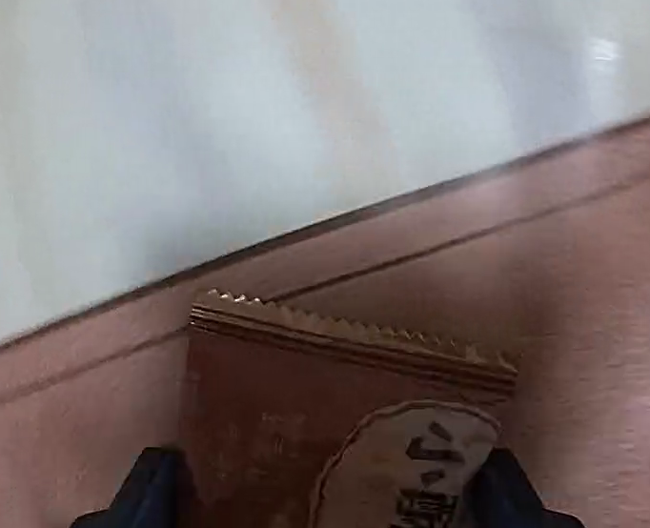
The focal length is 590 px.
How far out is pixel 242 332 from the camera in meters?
0.090

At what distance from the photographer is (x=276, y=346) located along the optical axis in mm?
90

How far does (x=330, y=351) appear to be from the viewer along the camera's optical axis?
8.9cm

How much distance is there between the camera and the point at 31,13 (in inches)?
4.63

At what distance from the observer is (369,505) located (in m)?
0.090

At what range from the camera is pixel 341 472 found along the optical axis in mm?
90

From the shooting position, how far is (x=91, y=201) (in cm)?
11.2

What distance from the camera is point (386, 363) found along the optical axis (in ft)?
0.292

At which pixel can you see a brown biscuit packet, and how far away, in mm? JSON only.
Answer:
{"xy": [329, 518], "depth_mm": 90}

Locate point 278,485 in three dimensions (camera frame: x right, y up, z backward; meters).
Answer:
(-0.007, -0.036, -0.090)
